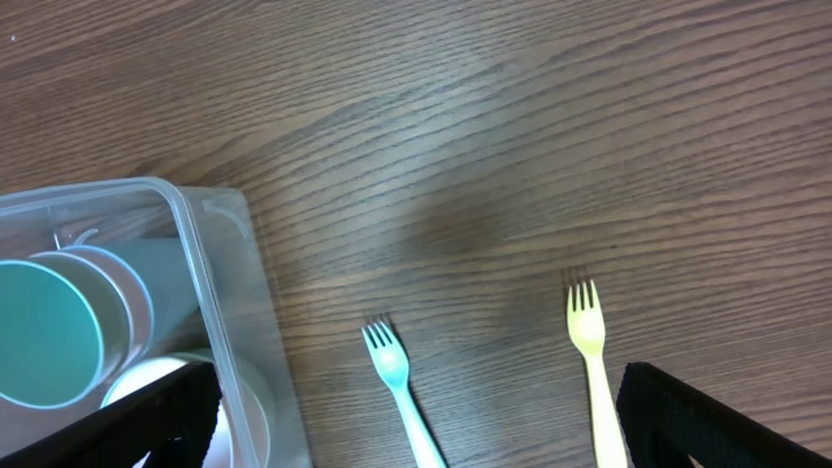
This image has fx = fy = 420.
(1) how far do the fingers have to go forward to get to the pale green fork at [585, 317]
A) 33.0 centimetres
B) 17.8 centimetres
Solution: B)
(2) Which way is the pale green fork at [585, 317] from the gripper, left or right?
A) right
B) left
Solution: A)
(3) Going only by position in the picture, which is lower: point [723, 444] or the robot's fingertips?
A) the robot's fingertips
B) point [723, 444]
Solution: B)
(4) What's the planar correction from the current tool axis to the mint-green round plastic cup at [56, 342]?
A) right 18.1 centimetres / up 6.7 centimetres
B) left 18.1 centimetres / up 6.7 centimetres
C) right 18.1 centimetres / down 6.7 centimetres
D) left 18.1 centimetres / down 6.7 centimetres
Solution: D)
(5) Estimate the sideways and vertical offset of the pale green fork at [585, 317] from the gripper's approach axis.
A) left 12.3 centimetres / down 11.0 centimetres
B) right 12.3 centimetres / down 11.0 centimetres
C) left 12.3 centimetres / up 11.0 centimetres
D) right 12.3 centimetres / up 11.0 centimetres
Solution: B)
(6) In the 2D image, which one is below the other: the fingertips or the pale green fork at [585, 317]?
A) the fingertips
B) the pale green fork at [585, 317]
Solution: A)
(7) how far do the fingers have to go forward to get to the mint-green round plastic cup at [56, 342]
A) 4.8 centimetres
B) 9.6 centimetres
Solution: B)
